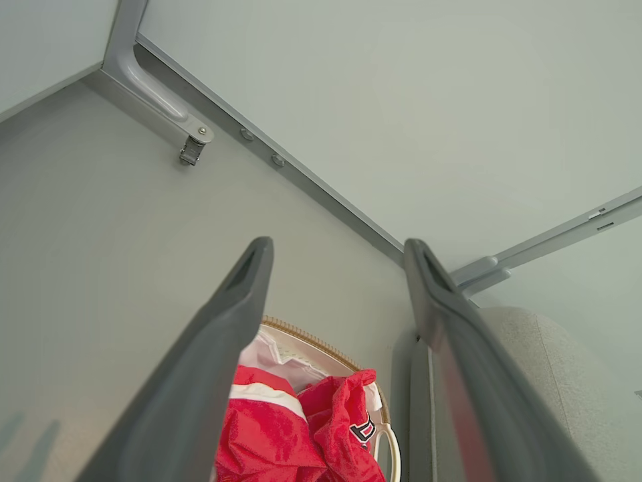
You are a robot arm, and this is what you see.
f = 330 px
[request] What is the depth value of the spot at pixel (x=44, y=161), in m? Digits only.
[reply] 0.479
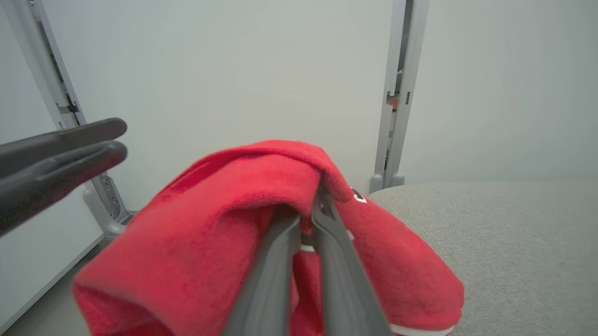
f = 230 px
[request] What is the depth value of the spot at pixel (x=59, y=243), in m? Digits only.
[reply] 0.609
